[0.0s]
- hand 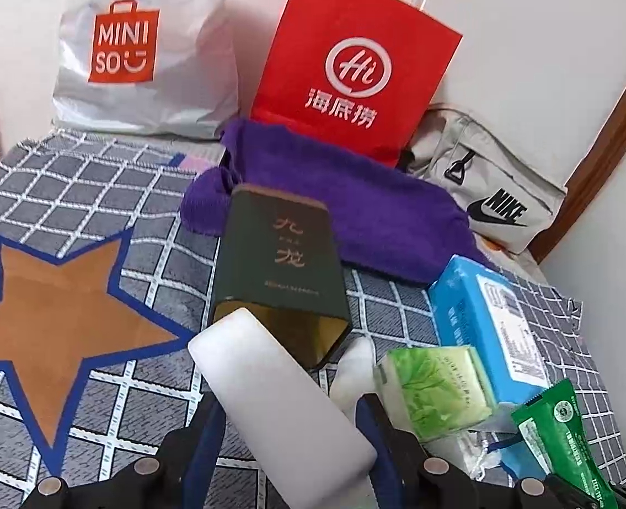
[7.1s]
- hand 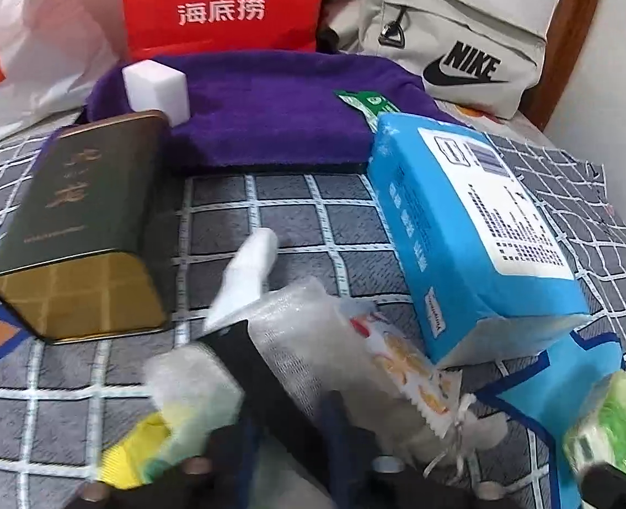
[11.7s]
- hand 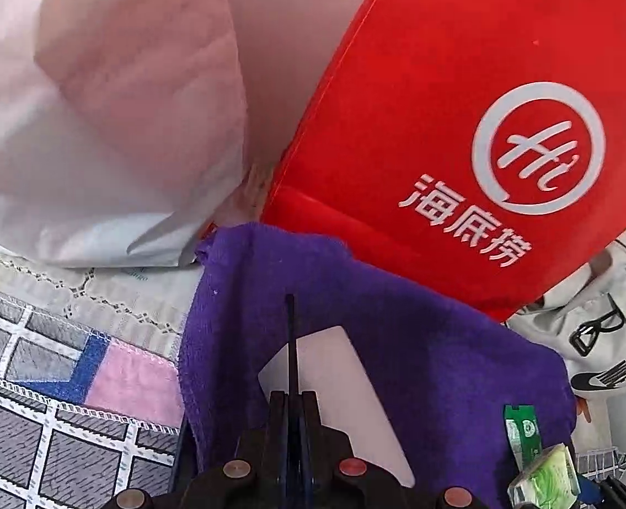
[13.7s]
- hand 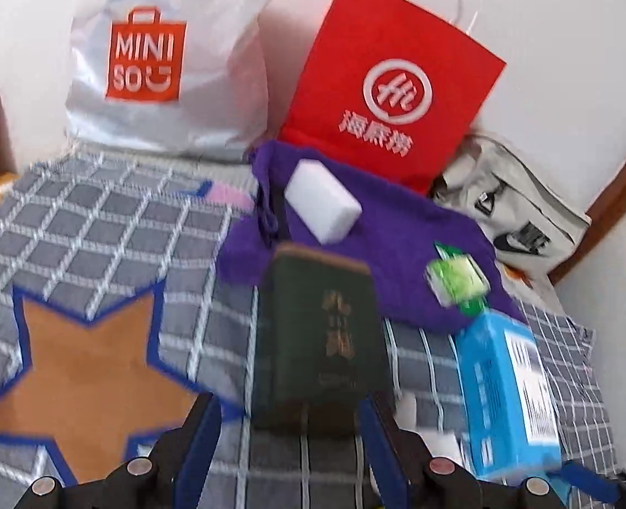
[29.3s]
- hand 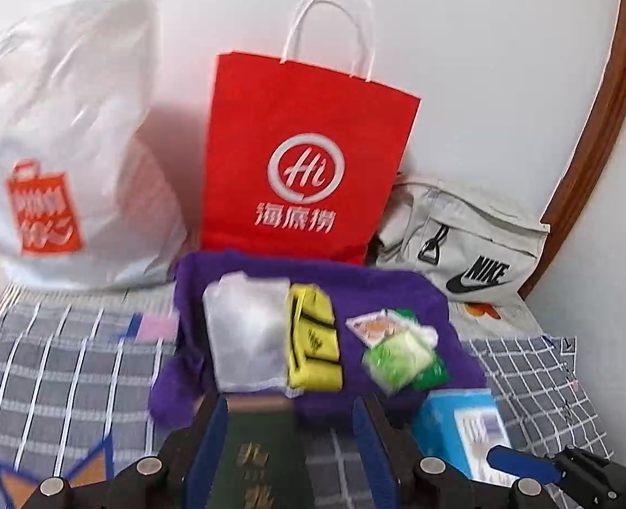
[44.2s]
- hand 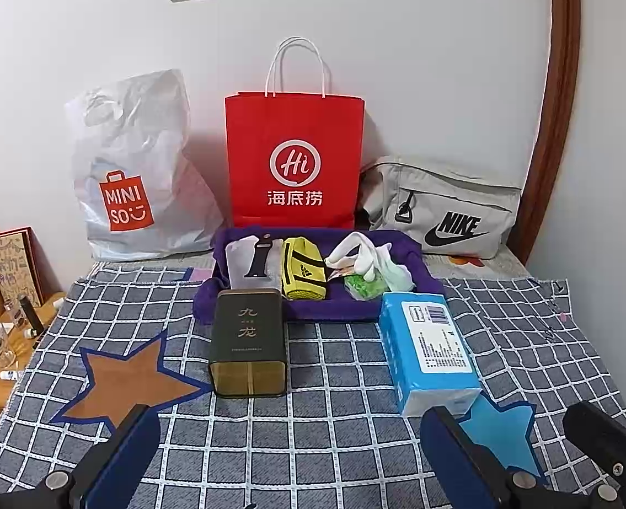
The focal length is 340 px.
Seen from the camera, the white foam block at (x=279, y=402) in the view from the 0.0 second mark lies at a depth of 95 mm.
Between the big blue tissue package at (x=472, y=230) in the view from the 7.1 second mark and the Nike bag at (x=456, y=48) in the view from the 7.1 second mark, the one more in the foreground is the big blue tissue package.
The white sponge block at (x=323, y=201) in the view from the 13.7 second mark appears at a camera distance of 332 mm.
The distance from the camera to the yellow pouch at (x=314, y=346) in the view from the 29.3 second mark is 331 mm.
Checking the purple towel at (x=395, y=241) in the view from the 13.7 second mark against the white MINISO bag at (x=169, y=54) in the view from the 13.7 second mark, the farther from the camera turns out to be the purple towel.
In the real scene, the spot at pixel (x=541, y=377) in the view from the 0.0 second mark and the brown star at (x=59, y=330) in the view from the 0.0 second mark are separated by 375 mm, point to point.
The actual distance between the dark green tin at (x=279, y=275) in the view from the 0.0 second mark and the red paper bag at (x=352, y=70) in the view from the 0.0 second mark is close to 339 mm.
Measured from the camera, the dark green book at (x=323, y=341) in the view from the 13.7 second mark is 194 mm away.
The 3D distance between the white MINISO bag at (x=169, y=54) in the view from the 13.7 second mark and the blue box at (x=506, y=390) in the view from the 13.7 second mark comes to 425 mm.
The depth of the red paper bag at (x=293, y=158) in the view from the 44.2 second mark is 562 mm.
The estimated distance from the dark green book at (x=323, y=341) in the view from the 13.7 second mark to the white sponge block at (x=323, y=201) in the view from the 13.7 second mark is 172 mm.
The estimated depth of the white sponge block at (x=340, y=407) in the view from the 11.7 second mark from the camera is 121 mm.
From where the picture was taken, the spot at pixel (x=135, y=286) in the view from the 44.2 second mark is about 493 mm away.
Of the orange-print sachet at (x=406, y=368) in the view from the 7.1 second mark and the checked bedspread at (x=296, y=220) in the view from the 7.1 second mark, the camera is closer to the orange-print sachet.
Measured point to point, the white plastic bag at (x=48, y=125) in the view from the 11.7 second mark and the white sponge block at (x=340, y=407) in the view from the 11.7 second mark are 141 mm apart.
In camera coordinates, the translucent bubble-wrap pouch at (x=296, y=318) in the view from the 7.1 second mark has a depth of 121 mm.
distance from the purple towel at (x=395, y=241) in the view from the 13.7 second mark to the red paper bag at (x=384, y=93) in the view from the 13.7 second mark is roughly 188 mm
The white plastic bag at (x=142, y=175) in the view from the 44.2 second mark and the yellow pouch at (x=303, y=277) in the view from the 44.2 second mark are 290 mm apart.
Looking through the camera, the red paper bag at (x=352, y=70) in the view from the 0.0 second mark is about 401 mm away.
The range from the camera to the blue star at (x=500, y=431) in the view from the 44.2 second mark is 312 mm.
